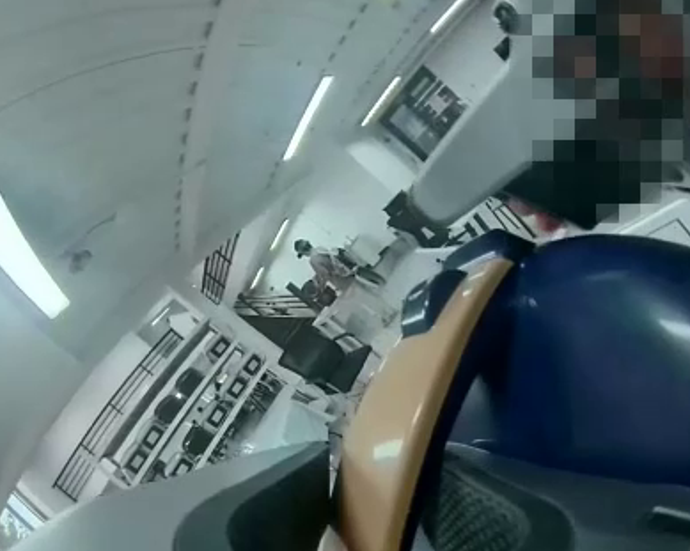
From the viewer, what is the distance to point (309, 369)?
2.293m

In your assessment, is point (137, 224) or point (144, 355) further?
point (144, 355)

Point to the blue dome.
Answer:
[623,369]

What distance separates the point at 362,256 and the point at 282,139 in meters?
2.949

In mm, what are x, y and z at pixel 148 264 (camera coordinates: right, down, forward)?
(-2358, -189, 2896)

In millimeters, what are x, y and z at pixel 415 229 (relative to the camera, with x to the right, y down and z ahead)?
(821, -554, 3076)

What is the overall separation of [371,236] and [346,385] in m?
3.953

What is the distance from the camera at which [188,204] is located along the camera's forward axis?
2.791 m

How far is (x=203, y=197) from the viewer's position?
3096 mm

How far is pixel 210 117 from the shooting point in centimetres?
203.4

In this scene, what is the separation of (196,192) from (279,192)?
2.313 m

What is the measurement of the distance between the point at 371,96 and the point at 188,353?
5402mm

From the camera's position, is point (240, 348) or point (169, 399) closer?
point (169, 399)

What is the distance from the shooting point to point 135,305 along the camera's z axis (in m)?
2.831

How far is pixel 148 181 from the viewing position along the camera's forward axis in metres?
2.083

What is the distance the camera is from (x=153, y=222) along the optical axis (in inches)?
99.54

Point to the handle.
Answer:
(394, 456)

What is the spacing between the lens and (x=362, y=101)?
5012 mm
